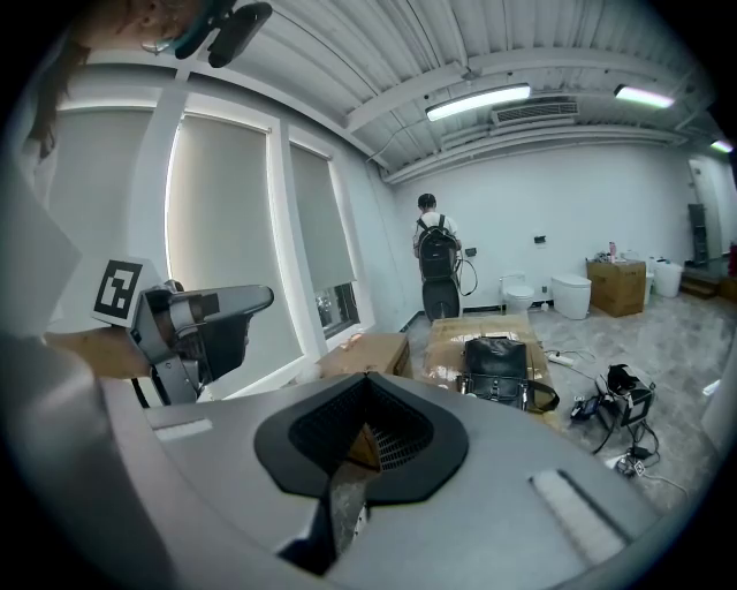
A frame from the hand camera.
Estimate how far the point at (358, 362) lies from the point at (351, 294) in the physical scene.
1.13m

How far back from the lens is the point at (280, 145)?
1.07m

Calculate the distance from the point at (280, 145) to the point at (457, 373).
1.90m

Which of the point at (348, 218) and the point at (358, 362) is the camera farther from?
the point at (348, 218)

